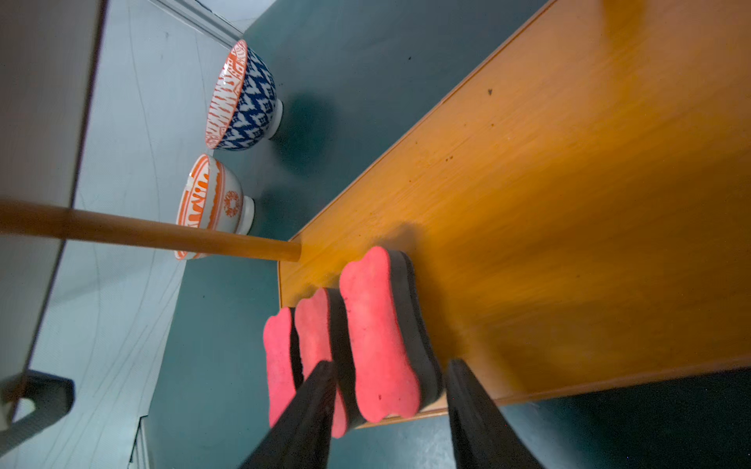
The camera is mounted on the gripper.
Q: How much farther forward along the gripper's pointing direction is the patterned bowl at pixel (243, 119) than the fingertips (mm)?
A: 224
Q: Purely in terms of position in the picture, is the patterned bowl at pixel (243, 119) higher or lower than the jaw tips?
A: higher
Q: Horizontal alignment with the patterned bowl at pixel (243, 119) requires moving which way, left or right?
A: left
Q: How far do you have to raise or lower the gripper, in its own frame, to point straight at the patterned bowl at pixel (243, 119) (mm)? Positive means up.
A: 62
